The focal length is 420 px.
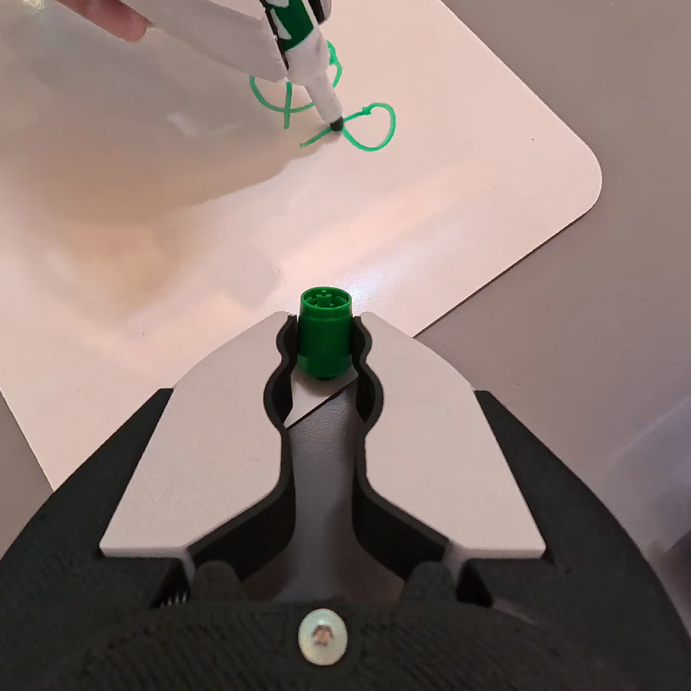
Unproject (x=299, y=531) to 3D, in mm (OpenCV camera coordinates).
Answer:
(-15, 59, 133)

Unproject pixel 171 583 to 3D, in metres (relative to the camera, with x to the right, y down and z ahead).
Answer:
(-0.025, 0.034, 0.060)

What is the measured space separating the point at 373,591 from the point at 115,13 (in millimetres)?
187

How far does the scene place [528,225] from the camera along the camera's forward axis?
0.165m

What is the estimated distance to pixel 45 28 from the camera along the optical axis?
0.561 ft

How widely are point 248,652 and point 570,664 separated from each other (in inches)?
1.44

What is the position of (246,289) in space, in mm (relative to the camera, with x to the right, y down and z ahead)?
(-36, -20, 150)

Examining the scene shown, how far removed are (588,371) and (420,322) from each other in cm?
6.1

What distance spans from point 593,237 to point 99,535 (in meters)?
0.181

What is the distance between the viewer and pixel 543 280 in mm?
160

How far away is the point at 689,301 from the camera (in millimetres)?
162

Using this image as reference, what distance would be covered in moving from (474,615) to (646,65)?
0.766ft

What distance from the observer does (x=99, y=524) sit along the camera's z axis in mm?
64

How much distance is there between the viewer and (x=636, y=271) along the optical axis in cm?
16.4

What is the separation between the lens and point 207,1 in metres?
0.108

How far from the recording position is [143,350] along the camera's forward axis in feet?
0.465

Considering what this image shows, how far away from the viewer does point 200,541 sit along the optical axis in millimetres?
63

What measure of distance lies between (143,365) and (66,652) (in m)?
0.102
